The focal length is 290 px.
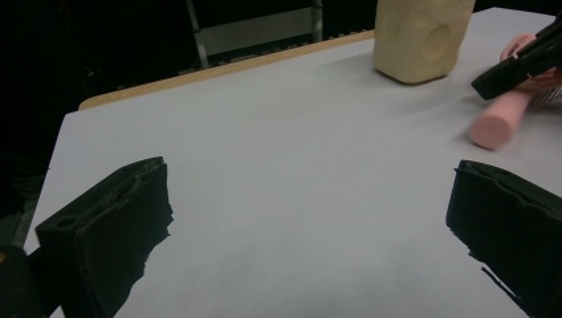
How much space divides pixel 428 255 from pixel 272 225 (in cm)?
10.0

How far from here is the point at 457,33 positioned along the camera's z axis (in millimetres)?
320

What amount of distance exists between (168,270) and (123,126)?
214mm

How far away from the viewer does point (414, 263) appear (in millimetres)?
171

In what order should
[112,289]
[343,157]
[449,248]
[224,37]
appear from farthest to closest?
1. [224,37]
2. [343,157]
3. [449,248]
4. [112,289]

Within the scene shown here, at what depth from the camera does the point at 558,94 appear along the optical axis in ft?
0.972

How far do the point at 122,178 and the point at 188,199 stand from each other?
0.519 feet

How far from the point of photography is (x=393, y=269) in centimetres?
16.8

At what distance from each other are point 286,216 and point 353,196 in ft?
0.173

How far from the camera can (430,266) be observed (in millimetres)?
168

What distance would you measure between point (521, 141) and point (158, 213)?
0.303 metres

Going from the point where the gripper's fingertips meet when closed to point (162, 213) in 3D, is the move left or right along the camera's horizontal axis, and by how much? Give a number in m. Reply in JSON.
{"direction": "left", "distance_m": 0.045}

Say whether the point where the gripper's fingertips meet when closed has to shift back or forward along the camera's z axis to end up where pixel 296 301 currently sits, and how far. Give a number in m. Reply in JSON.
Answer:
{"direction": "forward", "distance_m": 0.046}

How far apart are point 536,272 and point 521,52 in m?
0.288

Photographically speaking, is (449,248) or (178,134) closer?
(449,248)

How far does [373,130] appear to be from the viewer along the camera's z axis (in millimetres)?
283

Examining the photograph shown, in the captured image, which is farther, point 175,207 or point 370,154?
point 370,154

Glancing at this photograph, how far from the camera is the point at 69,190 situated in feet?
0.812

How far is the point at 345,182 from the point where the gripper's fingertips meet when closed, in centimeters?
12.4

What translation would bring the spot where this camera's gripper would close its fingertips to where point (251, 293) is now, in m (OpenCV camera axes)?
(-0.027, 0.071, 0.052)

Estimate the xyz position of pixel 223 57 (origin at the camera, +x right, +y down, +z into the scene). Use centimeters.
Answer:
(-33.5, -60.2, 170.4)

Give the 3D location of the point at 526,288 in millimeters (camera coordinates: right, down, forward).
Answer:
(58, 30, 67)

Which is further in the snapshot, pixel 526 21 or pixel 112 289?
pixel 526 21

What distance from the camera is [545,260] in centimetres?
6.2

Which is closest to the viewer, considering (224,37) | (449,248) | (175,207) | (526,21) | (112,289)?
(112,289)

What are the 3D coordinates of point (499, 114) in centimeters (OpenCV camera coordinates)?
(18.3, -3.7, 23.7)

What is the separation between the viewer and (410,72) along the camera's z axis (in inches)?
13.22
